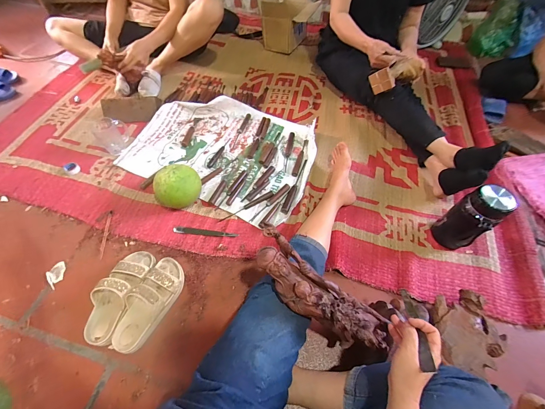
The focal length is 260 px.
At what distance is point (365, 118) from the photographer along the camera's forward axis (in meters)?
1.055

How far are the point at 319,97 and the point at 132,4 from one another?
937mm

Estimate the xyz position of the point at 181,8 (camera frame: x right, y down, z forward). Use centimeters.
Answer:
(-37.7, -81.0, 105.7)

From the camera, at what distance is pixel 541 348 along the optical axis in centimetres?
61.1

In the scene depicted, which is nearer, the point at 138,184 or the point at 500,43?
the point at 138,184

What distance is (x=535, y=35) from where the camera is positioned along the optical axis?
3.513 ft

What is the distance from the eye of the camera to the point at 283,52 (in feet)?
4.288

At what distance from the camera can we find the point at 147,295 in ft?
1.952

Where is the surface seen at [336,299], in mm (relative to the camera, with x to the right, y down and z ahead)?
(126, 188, 503)

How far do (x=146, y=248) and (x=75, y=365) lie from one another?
297mm

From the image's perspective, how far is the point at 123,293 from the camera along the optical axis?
61.0cm

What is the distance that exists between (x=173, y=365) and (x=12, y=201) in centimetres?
73.5

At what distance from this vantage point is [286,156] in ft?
3.064

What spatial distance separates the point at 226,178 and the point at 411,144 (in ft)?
2.192

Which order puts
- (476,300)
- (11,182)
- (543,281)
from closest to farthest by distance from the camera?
1. (476,300)
2. (543,281)
3. (11,182)

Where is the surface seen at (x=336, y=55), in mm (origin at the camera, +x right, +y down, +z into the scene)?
(266, -619, 1062)

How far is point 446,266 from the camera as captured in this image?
28.74 inches

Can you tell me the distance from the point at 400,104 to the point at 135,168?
0.939m

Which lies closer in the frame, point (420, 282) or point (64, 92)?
point (420, 282)

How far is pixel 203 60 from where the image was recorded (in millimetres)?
1225

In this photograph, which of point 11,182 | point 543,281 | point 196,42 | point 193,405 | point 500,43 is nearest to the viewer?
point 193,405

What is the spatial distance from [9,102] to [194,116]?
2.582 feet
